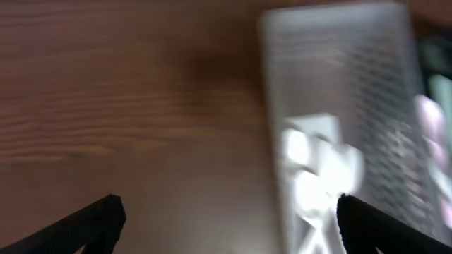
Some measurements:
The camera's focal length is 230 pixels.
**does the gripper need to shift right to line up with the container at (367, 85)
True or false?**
True

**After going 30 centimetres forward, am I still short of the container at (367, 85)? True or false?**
False

